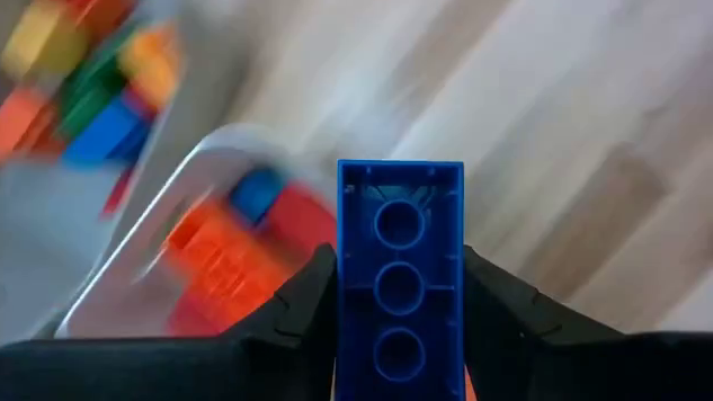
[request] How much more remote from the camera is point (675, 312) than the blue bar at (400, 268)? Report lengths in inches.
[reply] around 4.2 in
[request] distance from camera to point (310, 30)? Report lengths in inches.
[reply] around 8.5 in
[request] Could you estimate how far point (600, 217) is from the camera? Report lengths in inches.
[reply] around 7.8 in
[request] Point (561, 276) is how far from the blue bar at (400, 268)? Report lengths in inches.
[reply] around 6.2 in
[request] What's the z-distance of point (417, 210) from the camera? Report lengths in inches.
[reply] around 3.5 in
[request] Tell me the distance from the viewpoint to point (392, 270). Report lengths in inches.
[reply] around 3.6 in
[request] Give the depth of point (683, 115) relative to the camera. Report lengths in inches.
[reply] around 7.5 in
